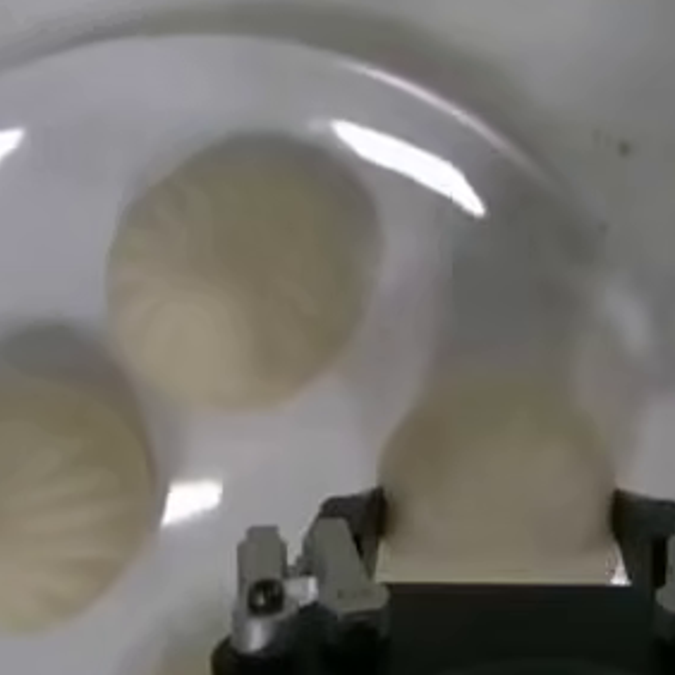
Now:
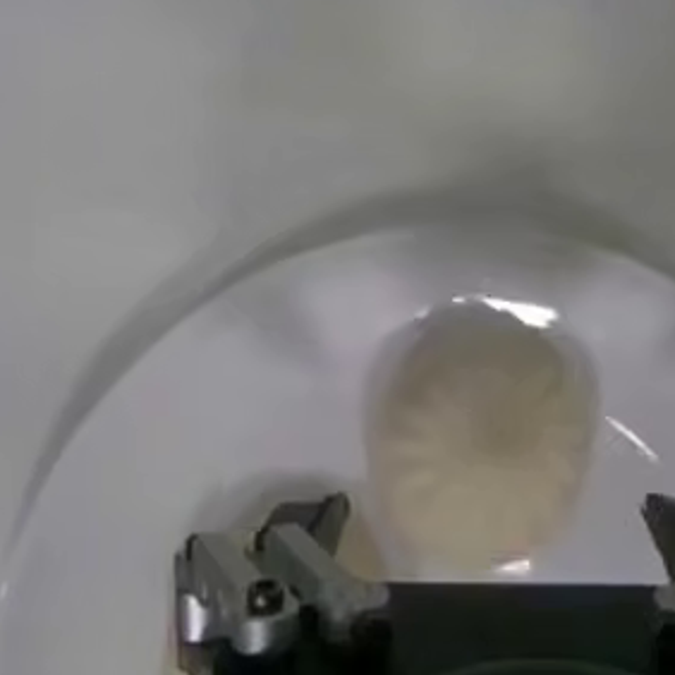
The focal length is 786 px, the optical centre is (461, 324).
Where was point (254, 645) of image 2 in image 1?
on the gripper
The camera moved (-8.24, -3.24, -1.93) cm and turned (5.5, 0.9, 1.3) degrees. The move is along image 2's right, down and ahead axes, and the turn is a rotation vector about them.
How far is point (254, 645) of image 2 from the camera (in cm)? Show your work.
Match in image 1: it moves with the camera, so can't triangulate
Depth ≈ 13.9 cm
